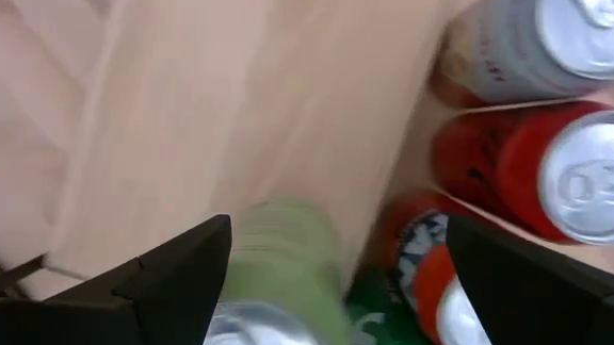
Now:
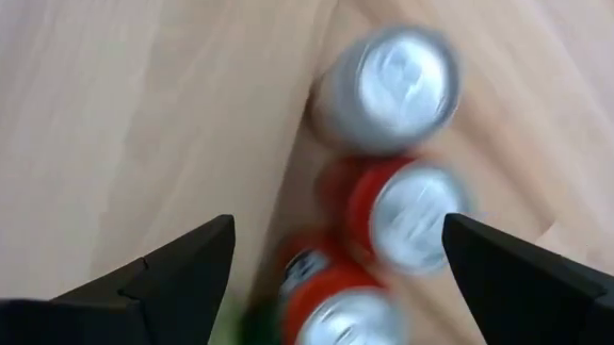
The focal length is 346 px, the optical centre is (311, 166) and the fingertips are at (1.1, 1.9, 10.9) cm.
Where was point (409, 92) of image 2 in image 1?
out of view
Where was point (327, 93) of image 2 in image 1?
[479, 33]
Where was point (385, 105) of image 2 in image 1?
[573, 37]
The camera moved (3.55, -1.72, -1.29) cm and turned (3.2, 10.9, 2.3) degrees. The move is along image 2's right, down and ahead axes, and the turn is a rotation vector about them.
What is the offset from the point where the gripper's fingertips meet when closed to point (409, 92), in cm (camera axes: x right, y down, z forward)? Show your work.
In image 1: out of view, so can't triangulate
Depth ~ 16.7 cm
Right of the camera = (x - centre x) * depth / focal length = (409 - 311) * 16.7 / 346 = 4.7 cm
Down from the camera = (y - centre y) * depth / focal length = (92 - 166) * 16.7 / 346 = -3.6 cm
From the fingertips = (right, down, depth) - fingertips = (4.7, -3.6, 16.7) - (1.1, 1.9, 10.9) = (3.6, -5.5, 5.8) cm
If I closed now, would that point be between the fingertips? no
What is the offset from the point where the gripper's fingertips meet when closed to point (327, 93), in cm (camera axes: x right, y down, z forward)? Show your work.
In image 1: (479, 33)
Lens distortion: small
With the camera's turn undone = (479, 33) rotated by (-3.2, -10.9, -2.3) degrees = (397, 58)
Disparity in x = 397 - 327 = 70 px
Pixels from centre = 397 - 311 = 86 px
Depth = (focal length * move right - pixels from centre * move ahead) / disparity = (346 * 3.55 - 86 * (-1.29)) / 70 = (1228.3 - (-110.94)) / 70 = 1339.24 / 70 = 19.1 cm
Right of the camera = (x - centre x) * depth / focal length = (327 - 311) * 19.1 / 346 = 0.9 cm
Down from the camera = (y - centre y) * depth / focal length = (93 - 166) * 19.1 / 346 = -4.0 cm
From the fingertips = (right, down, depth) - fingertips = (0.9, -4.0, 19.1) - (1.1, 1.9, 10.9) = (-0.2, -5.9, 8.2) cm
If I closed now, would that point be between the fingertips? no
